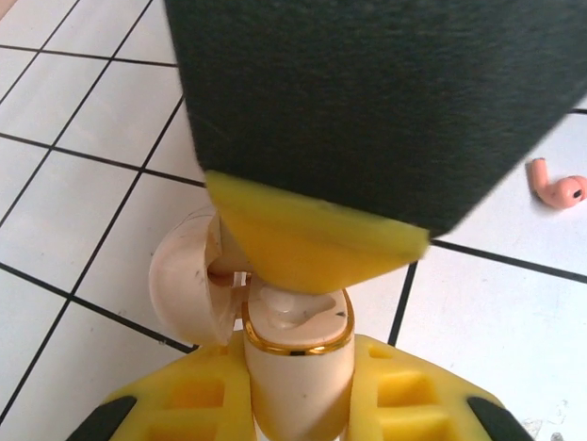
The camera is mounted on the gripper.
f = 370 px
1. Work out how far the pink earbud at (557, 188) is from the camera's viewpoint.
Looks like 18.9 cm.
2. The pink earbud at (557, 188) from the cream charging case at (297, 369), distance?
Estimated: 18.8 cm.
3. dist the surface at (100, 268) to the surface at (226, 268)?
The distance is about 20.4 cm.
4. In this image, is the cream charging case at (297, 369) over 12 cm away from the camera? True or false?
false
